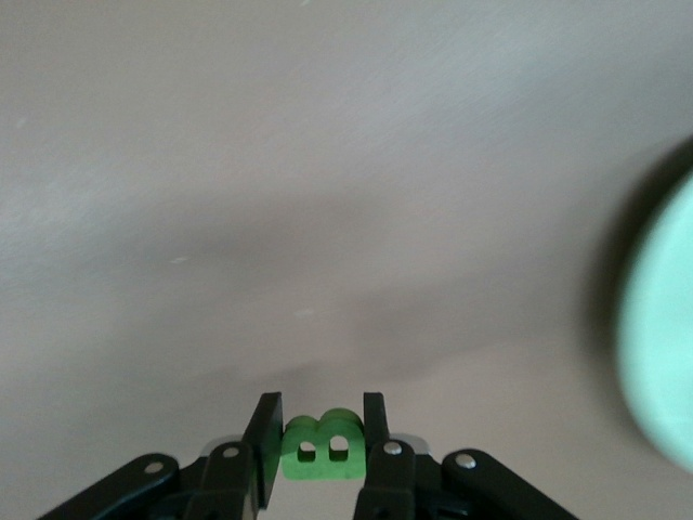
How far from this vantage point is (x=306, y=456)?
14.7cm

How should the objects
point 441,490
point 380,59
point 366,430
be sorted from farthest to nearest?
point 380,59 → point 366,430 → point 441,490

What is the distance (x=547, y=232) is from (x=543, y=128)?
0.050 metres

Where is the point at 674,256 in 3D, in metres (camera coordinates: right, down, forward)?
(0.163, -0.003, 0.208)

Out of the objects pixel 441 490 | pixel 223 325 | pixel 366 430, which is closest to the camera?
pixel 441 490

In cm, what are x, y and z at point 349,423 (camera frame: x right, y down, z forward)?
(0.0, 5.5, 14.2)

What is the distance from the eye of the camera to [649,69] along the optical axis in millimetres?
191

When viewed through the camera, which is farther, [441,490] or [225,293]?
[225,293]

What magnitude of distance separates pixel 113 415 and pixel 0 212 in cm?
11.1

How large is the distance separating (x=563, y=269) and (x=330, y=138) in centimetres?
13.2

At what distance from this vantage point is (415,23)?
0.181 metres

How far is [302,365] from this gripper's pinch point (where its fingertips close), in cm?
5.3

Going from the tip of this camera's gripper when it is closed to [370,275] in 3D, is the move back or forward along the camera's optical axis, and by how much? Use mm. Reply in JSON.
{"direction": "forward", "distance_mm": 42}

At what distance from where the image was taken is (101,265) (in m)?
0.198

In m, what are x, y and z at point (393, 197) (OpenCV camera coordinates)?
(0.021, -0.030, 0.198)

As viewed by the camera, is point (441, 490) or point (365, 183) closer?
point (441, 490)

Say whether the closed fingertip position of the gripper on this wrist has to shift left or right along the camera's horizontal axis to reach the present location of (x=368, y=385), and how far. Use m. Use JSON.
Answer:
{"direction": "right", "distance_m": 0.021}

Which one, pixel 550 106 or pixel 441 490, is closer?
pixel 441 490

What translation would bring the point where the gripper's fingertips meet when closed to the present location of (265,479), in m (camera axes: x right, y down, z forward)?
(-0.014, 0.006, -0.037)

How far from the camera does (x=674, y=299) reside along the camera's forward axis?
0.700ft

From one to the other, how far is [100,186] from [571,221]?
22.3 cm

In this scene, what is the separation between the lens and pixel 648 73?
7.53 inches

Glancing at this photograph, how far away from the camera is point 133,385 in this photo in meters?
0.212

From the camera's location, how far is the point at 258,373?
8.43 inches

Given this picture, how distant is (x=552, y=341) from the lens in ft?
0.716

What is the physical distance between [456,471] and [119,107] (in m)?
0.192

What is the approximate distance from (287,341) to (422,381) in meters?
0.074
